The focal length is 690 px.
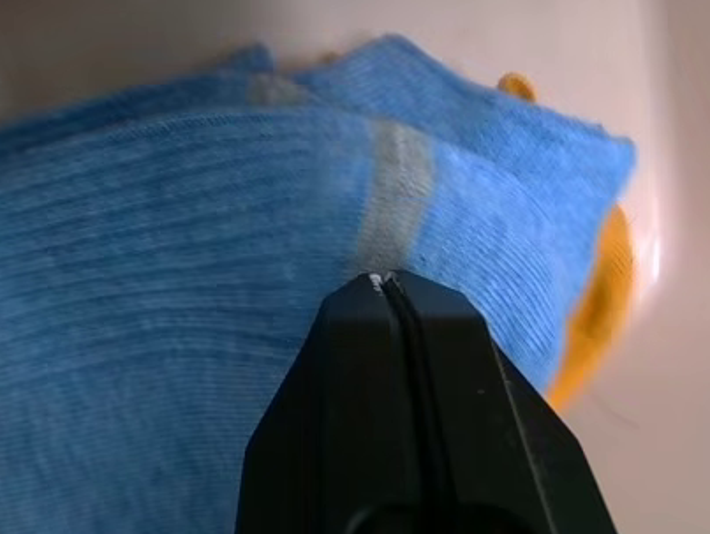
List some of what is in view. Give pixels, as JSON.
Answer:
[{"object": "mustard-orange sock", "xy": [594, 304]}]

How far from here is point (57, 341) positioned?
0.325ft

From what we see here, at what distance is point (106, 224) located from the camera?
0.095 metres

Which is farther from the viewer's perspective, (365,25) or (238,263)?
(365,25)

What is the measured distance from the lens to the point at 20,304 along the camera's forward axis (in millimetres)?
97

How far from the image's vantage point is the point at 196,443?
0.105 metres

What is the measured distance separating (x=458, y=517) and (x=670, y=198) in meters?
0.209

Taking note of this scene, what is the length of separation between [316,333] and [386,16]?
101 millimetres

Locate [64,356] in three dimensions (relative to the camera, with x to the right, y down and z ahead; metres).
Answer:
(-0.043, 0.013, 0.100)

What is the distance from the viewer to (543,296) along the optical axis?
0.407 ft

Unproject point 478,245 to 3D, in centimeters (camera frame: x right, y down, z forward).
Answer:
(1.9, -0.3, 11.1)

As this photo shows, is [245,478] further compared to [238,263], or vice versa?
[238,263]

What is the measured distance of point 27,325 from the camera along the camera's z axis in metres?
0.098

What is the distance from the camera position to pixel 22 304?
0.317 feet

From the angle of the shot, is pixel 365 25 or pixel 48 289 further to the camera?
pixel 365 25

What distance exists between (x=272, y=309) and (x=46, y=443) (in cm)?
4.0

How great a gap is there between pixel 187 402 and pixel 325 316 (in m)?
0.036

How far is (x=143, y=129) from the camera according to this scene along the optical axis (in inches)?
3.66
